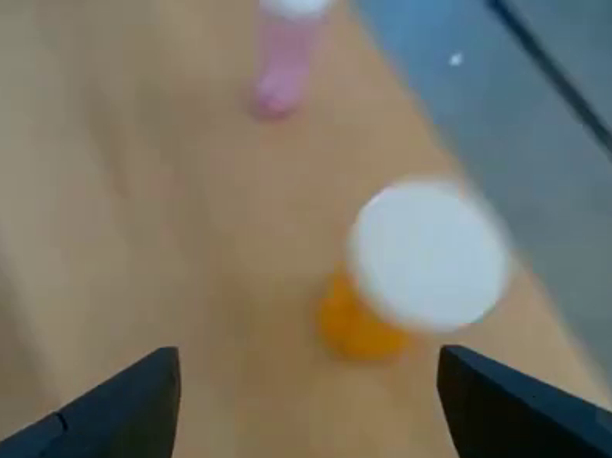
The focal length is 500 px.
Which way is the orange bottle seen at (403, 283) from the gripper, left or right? right
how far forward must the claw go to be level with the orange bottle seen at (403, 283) 0.032 metres
